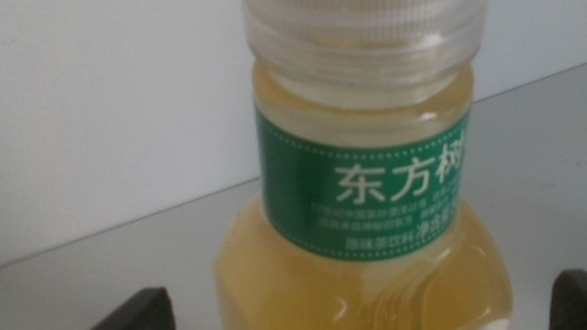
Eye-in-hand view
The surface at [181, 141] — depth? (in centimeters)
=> 32.3cm
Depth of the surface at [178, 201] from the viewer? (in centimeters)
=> 34.7cm
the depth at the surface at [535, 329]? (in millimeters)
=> 268mm
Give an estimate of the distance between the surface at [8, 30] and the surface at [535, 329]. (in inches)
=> 9.9in
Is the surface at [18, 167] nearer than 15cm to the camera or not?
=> no
